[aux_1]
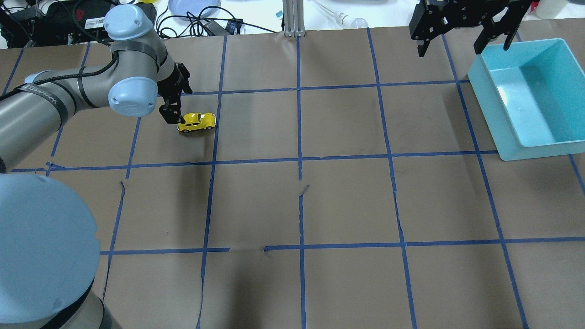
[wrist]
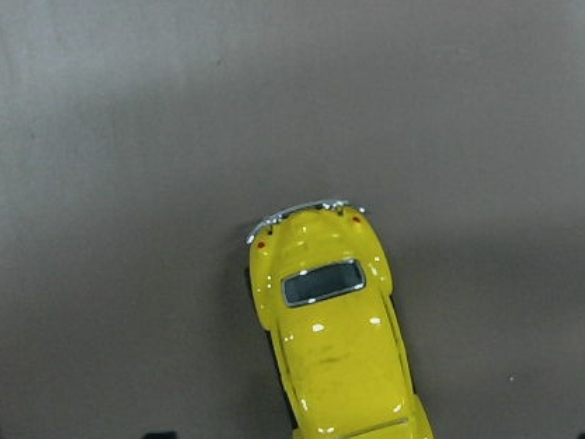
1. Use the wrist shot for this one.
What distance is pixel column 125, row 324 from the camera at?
Looks like 22.6 cm.
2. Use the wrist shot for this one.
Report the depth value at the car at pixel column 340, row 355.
About 20.0 cm.
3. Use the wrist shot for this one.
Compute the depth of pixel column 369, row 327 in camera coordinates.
Depth: 20.0 cm.
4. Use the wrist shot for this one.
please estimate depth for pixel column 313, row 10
Its depth is about 21.6 cm.
